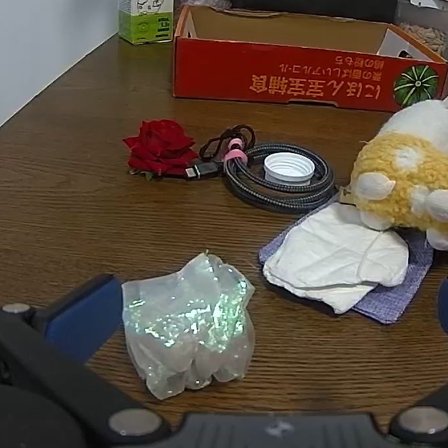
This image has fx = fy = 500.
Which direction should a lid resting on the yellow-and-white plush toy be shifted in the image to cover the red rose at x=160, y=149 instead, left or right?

left

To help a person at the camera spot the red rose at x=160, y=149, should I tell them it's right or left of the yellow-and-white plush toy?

left

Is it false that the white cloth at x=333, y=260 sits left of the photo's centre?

yes

